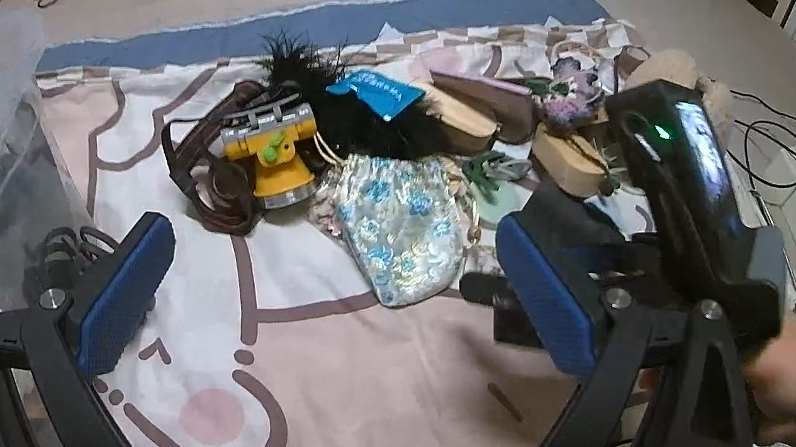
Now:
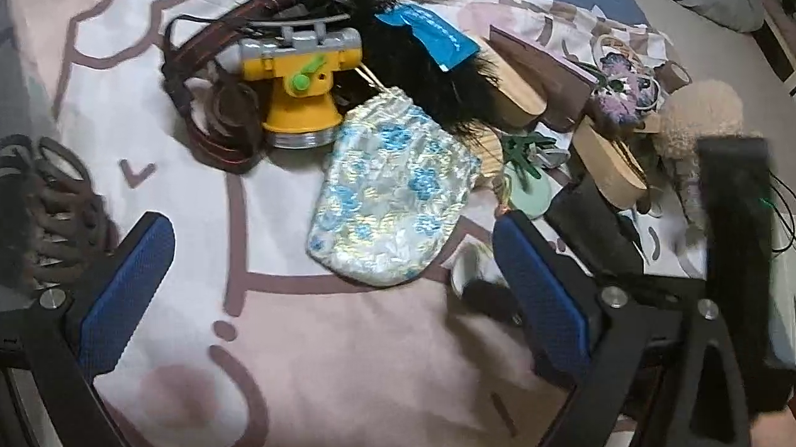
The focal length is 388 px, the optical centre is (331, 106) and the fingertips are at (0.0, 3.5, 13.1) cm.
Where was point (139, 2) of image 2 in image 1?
[143, 113]
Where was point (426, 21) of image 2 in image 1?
[370, 82]
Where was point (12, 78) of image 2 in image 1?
[53, 185]
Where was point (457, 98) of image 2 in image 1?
[404, 141]
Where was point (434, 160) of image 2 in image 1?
[412, 184]
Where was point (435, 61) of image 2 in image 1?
[378, 114]
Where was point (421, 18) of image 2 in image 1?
[365, 81]
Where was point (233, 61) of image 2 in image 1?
[219, 148]
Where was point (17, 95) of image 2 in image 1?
[59, 198]
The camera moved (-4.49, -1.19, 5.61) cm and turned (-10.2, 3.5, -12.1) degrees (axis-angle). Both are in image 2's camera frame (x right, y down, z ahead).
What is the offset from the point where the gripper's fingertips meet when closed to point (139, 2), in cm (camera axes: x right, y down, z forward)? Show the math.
In image 1: (143, 113)
Lens distortion: too large to triangulate
Depth by eye ≈ 30.0 cm
Right of the camera ≈ -16.8 cm
Down from the camera ≈ -9.1 cm
From the fingertips = (right, down, depth) - fingertips = (-16.8, -9.1, 30.0) - (0.0, 3.5, 13.1) = (-16.8, -12.6, 16.9) cm
Between the fingers? no
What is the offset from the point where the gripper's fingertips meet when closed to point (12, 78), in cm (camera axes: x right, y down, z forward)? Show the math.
In image 1: (53, 185)
Lens distortion: too large to triangulate
Depth by eye ≈ 15.8 cm
Right of the camera ≈ -17.4 cm
Down from the camera ≈ -1.5 cm
From the fingertips = (right, down, depth) - fingertips = (-17.4, -1.5, 15.8) - (0.0, 3.5, 13.1) = (-17.4, -5.0, 2.7) cm
Between the fingers? no
